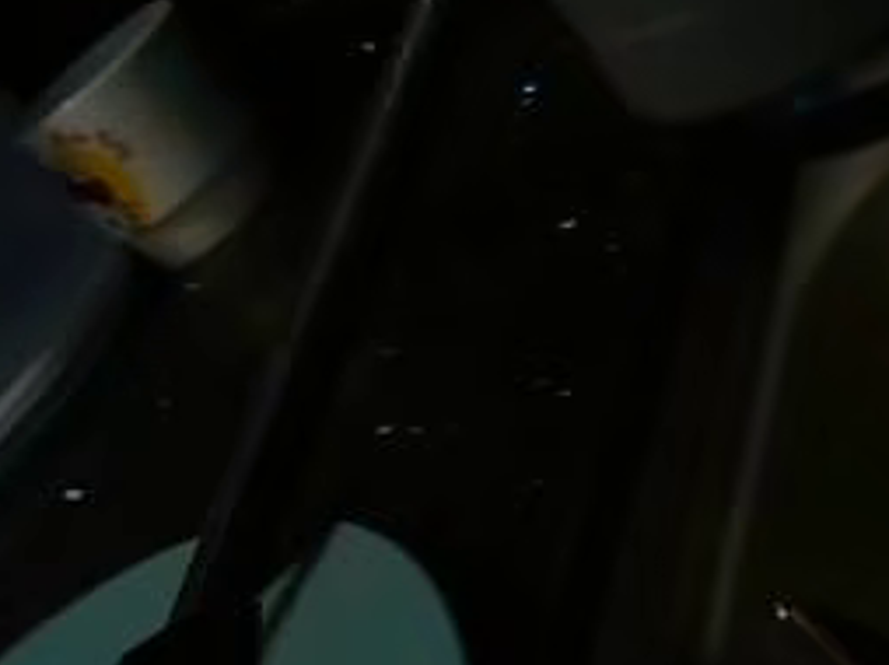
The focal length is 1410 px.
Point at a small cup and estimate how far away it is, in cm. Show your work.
Pixel: (148, 138)
Edge pixels: (86, 204), (221, 88)
Size in pixels = √((221 − 86)² + (204 − 88)²) = 178 px
Actual size ≈ 7.1 cm
Distance from the camera = focal length × actual size ÷ size in pixels = 1410 × 7.1 ÷ 178 = 56.2 cm
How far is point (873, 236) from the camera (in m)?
0.363
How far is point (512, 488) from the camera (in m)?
0.314
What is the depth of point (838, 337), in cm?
35.3
